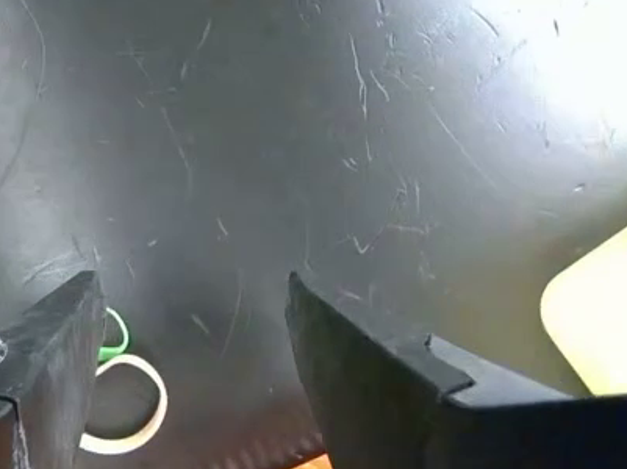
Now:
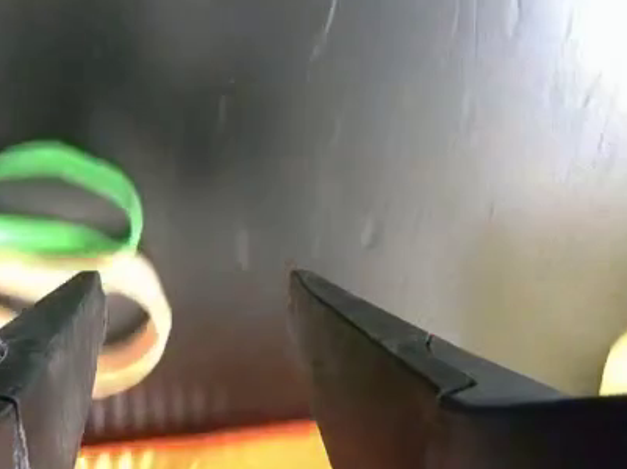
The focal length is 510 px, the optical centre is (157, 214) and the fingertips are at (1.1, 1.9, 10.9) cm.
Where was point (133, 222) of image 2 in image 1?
[124, 333]
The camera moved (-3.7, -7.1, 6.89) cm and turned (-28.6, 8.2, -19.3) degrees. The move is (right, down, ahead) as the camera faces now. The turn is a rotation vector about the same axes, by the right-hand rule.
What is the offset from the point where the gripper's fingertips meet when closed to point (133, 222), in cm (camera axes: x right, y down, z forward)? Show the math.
Match in image 1: (124, 333)
Lens distortion: small
With the camera's turn undone = (124, 333) rotated by (28.6, -8.2, 19.3) degrees = (53, 45)
Disparity in y = 45 - 222 = -177 px
Pixels from centre = 45 - 214 = -169 px
Depth = (focal length * move down - pixels from centre * move ahead) / disparity = (510 * (-7.1) - (-169) * 6.89) / (-177) = (-3621 - (-1164.41)) / (-177) = -2456.59 / (-177) = 13.9 cm
Right of the camera = (x - centre x) * depth / focal length = (133 - 157) * 13.9 / 510 = -0.7 cm
Down from the camera = (y - centre y) * depth / focal length = (222 - 214) * 13.9 / 510 = 0.2 cm
From the fingertips = (right, down, depth) - fingertips = (-0.7, 0.2, 13.9) - (1.1, 1.9, 10.9) = (-1.8, -1.7, 3.0) cm
Between the fingers? no
